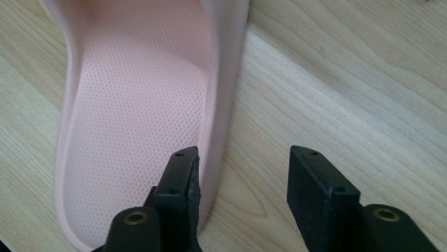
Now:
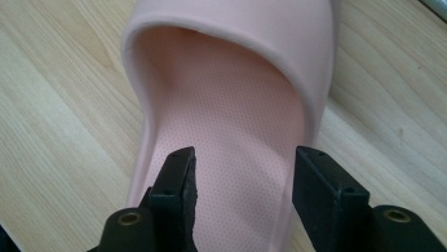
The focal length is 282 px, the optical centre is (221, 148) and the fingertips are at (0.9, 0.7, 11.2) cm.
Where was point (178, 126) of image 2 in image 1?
[105, 55]
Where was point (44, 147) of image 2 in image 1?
out of view
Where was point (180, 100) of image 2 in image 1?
[103, 28]
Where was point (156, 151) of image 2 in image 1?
[81, 83]
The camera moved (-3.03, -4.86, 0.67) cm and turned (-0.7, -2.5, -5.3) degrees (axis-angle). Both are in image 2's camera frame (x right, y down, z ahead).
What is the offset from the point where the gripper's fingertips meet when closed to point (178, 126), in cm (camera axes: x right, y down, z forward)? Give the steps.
Same point in image 1: (105, 55)
Lens distortion: small
With the camera's turn undone = (105, 55) rotated by (0.7, 2.5, 5.3) degrees = (128, 43)
Shift in y = 43 − 126 = -83 px
Pixels from centre = 43 − 148 = -105 px
Depth = (focal length × move down − pixels from centre × move ahead) / shift = (282 × (-4.86) − (-105) × 0.67) / (-83) = (-1370.52 − (-70.35)) / (-83) = -1300.17 / (-83) = 15.7 cm
Right of the camera = (x − centre x) × depth / focal length = (178 − 221) × 15.7 / 282 = -2.4 cm
Down from the camera = (y − centre y) × depth / focal length = (126 − 148) × 15.7 / 282 = -1.2 cm
Offset = (right, down, depth) − fingertips = (-2.4, -1.2, 15.7) − (0.9, 0.7, 11.2) = (-3.3, -1.9, 4.5) cm
Is that point where the fingertips would close? no
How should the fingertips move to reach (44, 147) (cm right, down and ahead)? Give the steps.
Same point in image 1: out of view, so can't triangulate
Depth ≈ 18.2 cm
Right of the camera = (x − centre x) × depth / focal length = (44 − 221) × 18.2 / 282 = -11.4 cm
Down from the camera = (y − centre y) × depth / focal length = (147 − 148) × 18.2 / 282 = -0.1 cm
Offset = (right, down, depth) − fingertips = (-11.4, -0.1, 18.2) − (0.9, 0.7, 11.2) = (-12.3, -0.8, 7.0) cm
Is that point where the fingertips would close? no
